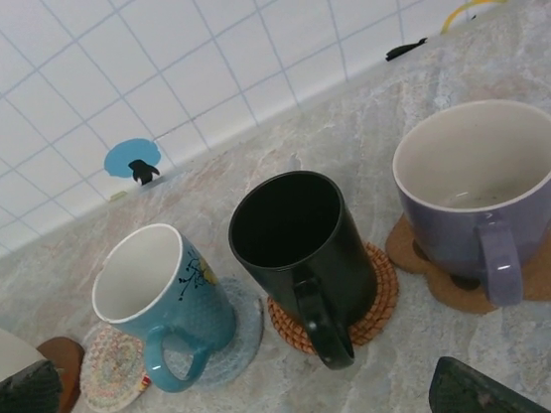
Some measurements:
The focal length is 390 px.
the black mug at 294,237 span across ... 2.7 inches
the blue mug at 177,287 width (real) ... 2.8 inches
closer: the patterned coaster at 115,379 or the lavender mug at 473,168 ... the lavender mug
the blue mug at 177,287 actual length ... 4.5 inches
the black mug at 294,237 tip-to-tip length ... 4.8 inches
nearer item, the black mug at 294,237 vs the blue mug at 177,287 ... the blue mug
